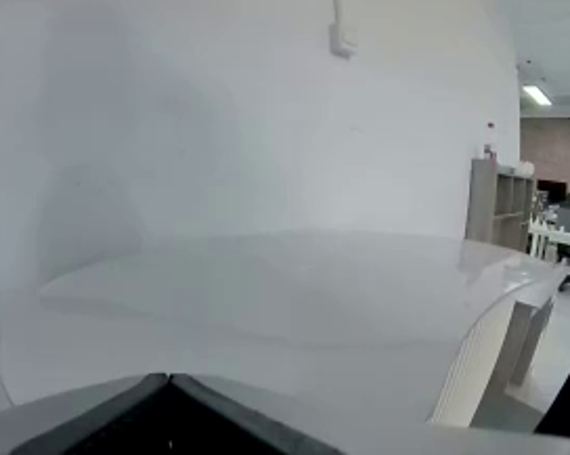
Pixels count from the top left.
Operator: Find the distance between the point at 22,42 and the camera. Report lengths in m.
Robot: approx. 0.406 metres
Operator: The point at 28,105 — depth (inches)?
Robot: approx. 17.1 inches
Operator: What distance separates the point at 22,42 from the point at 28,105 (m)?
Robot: approx. 0.133 metres
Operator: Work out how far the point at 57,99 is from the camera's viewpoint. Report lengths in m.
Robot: approx. 0.469 metres
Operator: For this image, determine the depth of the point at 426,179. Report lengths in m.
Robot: approx. 1.261 metres
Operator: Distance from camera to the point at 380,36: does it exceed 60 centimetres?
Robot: yep
